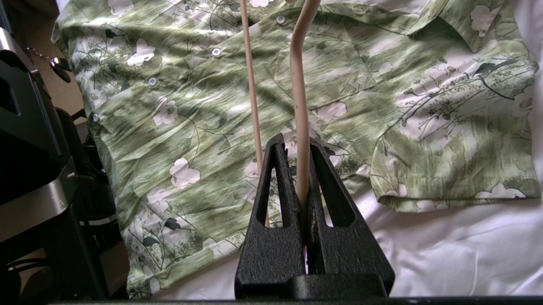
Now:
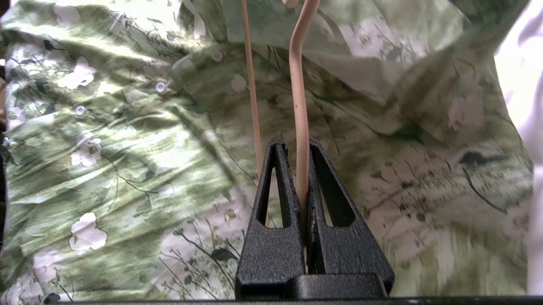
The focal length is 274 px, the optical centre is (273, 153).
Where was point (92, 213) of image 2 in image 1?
[183, 158]
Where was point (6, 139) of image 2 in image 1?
[96, 115]
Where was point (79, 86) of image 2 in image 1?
[145, 62]
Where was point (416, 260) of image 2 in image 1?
[446, 148]
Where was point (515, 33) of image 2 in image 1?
out of view
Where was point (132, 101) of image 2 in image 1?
[194, 66]
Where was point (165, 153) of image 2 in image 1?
[231, 103]
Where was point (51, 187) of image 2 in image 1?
[144, 145]
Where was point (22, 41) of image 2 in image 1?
[82, 35]
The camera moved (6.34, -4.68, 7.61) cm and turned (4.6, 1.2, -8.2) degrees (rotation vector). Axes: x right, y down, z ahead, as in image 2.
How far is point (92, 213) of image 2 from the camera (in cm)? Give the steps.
In image 1: (183, 158)
Lens distortion: small
Corrected for the turn = (183, 158) rotated by (-4.6, -1.2, 8.2) degrees = (175, 167)
Parallax in x = 175 - 92 = 83 px
Pixels from centre = 175 - 273 = -98 px
Depth = (focal length · move right - pixels from centre · move ahead) / parallax = (274 · 6.34 - (-98) · 7.61) / 83 = (1737.16 - (-745.78)) / 83 = 2482.94 / 83 = 29.9 cm
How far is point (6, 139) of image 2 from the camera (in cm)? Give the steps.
In image 1: (96, 115)
Lens distortion: small
Corrected for the turn = (96, 115) rotated by (-4.6, -1.2, 8.2) degrees = (96, 112)
Parallax in x = 96 - 6 = 90 px
Pixels from centre = 96 - 273 = -177 px
Depth = (focal length · move right - pixels from centre · move ahead) / parallax = (274 · 6.34 - (-177) · 7.61) / 90 = (1737.16 - (-1346.97)) / 90 = 3084.13 / 90 = 34.3 cm
